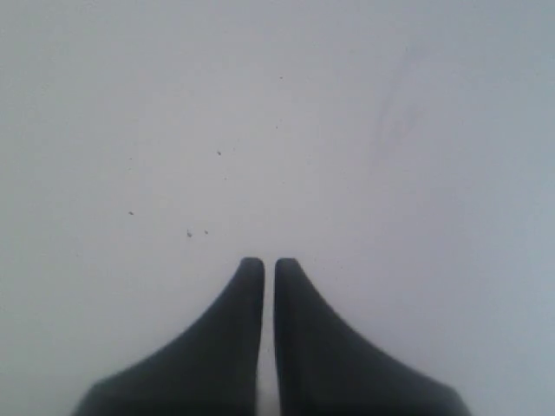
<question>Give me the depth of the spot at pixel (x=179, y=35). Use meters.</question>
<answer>0.650 m</answer>
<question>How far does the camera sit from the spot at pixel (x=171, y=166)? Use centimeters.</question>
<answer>65.2 cm</answer>
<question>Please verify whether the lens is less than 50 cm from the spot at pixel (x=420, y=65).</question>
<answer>no</answer>
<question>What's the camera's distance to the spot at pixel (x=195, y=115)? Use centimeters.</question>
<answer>65.0 cm</answer>
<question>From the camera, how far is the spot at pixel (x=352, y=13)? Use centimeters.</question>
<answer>63.9 cm</answer>
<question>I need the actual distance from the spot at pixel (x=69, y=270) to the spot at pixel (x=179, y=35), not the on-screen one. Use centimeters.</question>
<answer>39.5 cm</answer>
